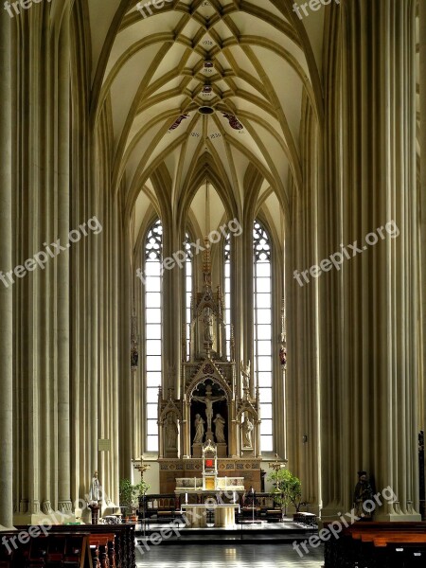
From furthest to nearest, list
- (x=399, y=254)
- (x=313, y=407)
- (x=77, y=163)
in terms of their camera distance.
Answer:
(x=313, y=407), (x=77, y=163), (x=399, y=254)

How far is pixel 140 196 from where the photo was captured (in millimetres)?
46938

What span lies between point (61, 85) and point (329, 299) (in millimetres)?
10295

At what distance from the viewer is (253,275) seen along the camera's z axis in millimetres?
46250

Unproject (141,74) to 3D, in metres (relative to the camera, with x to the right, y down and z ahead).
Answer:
(-2.52, -7.38, 35.72)

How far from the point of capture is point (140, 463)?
43406mm

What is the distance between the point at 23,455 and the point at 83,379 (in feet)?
25.6

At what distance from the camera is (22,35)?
23219mm

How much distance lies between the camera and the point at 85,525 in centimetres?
1922

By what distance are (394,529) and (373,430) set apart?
717cm

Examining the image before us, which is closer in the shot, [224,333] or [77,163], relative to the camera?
[77,163]

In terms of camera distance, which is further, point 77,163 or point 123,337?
point 123,337

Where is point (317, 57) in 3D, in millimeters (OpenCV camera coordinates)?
(3125, -6774, 30328)

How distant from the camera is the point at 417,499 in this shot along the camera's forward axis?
2241 cm

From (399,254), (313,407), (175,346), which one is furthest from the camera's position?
(175,346)

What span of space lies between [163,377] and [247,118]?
12.1m

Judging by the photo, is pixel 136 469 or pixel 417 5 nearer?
pixel 417 5

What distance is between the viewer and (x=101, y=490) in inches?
1296

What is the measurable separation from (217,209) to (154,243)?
3.43 metres

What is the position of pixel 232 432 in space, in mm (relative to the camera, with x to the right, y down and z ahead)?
(808, 6167, 42250)

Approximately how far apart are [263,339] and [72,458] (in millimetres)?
19049

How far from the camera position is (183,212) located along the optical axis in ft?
151

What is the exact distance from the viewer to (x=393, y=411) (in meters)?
22.5
